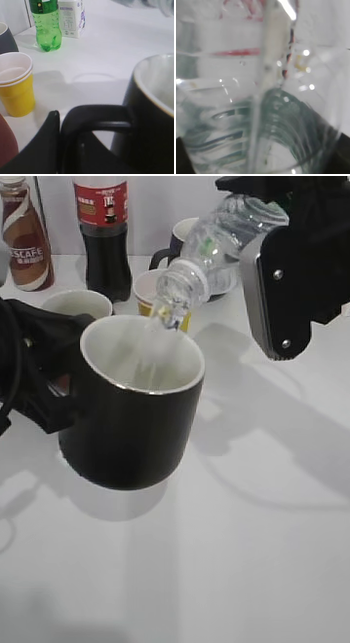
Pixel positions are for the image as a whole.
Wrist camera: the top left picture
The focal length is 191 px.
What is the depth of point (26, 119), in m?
0.305
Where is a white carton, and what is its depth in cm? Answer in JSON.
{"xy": [71, 12], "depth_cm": 49.3}
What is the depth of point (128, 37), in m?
0.490
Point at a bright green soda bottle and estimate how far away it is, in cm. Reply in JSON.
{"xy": [44, 18], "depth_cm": 42.8}
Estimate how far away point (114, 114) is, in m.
0.082
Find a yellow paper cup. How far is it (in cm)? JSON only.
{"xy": [11, 84], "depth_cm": 25.7}
